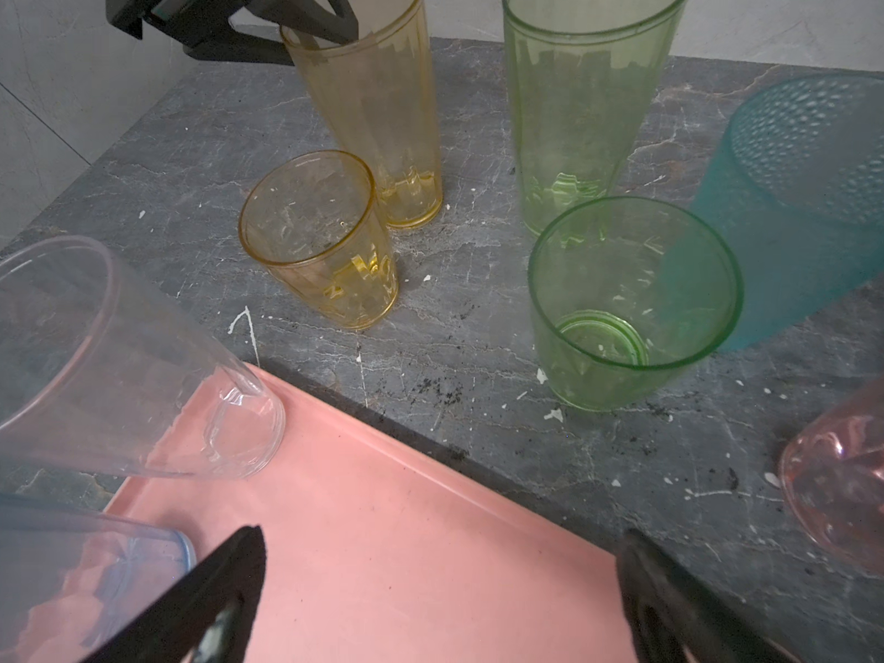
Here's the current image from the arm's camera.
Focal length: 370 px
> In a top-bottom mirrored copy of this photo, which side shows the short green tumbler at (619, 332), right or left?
right
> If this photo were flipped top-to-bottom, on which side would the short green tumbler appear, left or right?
right
